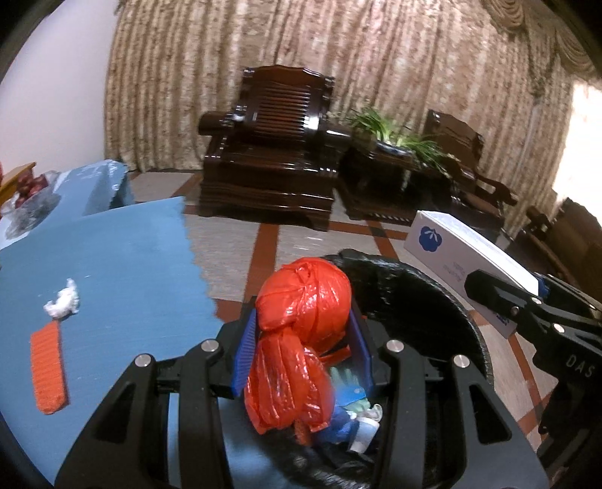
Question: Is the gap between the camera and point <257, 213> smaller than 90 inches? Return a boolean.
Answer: true

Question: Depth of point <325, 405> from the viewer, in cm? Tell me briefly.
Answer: The distance between the lens and point <325, 405> is 7.8 centimeters.

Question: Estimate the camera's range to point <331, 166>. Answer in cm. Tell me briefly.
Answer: Measured from the camera, point <331, 166> is 124.2 centimeters away.

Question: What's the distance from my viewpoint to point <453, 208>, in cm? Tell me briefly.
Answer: The camera is separated from point <453, 208> by 137.0 centimeters.

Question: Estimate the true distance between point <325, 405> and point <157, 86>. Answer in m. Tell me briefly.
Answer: The segment joining point <325, 405> and point <157, 86> has a length of 2.397 meters.

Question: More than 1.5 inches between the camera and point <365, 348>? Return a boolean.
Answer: true

